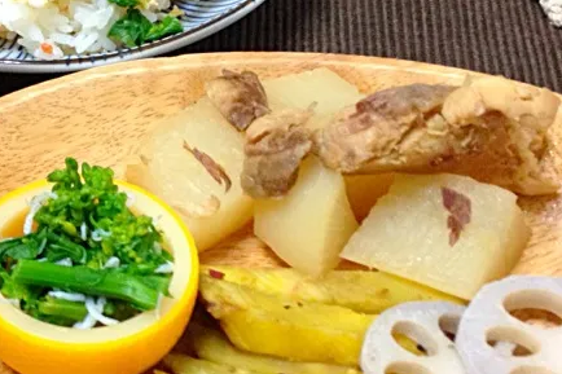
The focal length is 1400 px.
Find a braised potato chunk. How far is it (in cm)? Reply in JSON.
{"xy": [442, 233], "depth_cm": 37.0}
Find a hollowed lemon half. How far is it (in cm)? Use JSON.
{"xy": [77, 343], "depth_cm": 34.2}
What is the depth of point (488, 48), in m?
0.471
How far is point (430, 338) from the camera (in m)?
0.349
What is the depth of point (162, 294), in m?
0.352
